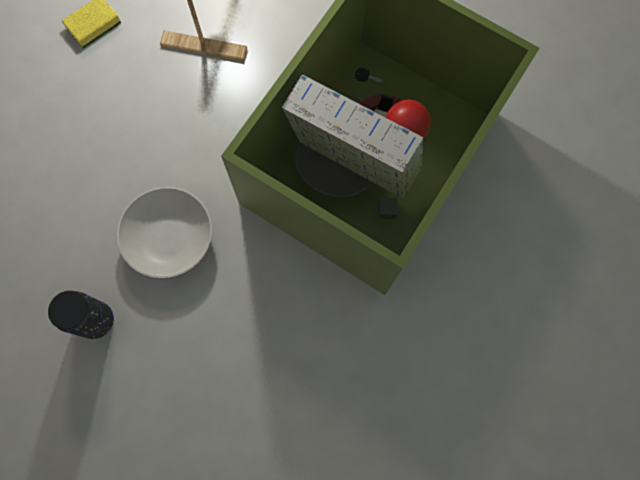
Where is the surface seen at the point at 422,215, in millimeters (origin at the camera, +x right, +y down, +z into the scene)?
(179, -43, 1091)

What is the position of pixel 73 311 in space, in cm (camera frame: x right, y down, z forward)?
(-36.4, 10.5, 92.0)

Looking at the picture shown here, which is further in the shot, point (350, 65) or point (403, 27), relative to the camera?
point (350, 65)

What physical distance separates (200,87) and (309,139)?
10.85 inches

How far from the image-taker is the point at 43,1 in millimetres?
1193

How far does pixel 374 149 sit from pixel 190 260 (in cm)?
37.7

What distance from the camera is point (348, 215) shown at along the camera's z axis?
108.9 cm

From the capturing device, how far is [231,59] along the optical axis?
116.3 cm

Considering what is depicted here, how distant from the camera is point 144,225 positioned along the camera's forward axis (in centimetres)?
107.6

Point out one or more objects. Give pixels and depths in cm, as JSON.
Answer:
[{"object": "jar", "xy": [80, 314], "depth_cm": 91.9}, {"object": "box", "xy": [354, 136], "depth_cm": 89.4}]

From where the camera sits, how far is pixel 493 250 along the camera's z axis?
1079mm

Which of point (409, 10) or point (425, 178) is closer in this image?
point (409, 10)

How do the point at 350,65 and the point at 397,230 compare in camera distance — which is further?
the point at 350,65

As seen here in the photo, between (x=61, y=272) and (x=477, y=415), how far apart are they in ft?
2.406

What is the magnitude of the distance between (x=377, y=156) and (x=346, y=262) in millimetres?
203

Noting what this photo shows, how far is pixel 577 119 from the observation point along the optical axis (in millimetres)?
1143

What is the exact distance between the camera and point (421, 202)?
3.598ft

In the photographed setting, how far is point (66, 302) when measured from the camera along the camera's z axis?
3.030 ft
